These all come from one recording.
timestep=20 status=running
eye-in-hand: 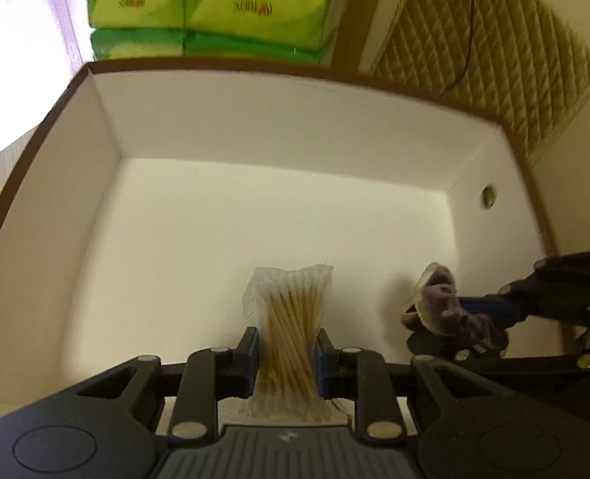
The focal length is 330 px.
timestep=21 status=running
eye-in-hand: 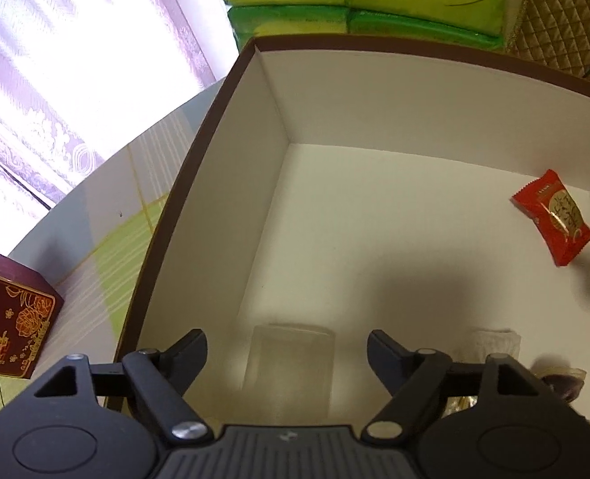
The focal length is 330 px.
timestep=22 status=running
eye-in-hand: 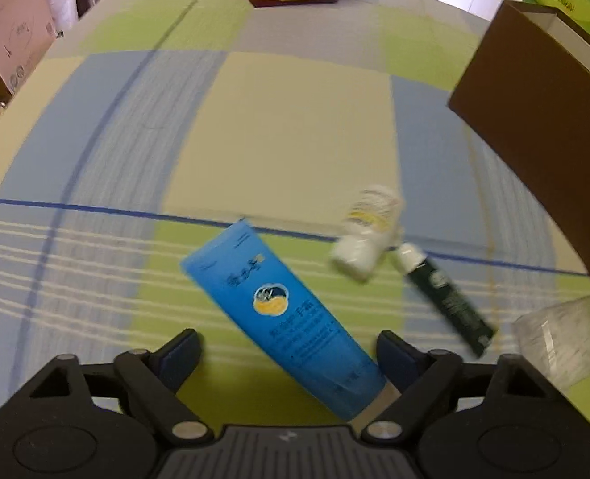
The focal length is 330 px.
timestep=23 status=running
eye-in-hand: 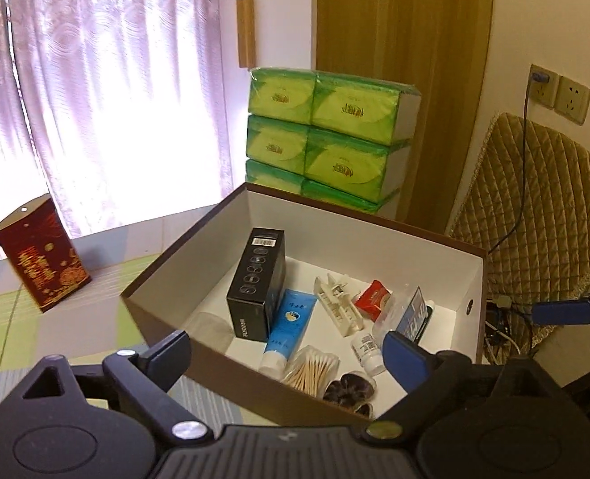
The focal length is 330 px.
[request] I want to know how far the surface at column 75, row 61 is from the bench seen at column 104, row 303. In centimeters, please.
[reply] 105.6 centimetres
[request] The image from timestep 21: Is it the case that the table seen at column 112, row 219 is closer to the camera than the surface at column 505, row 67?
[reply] No
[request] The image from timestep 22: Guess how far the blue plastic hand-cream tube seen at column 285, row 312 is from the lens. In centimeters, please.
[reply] 11.6 centimetres
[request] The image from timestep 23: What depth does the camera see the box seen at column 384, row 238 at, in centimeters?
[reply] 40.0 centimetres
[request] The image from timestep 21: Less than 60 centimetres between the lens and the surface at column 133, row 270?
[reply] Yes
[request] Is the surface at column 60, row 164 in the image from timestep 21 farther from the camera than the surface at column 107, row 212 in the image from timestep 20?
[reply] Yes
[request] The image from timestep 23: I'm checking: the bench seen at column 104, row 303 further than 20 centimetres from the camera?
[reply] Yes
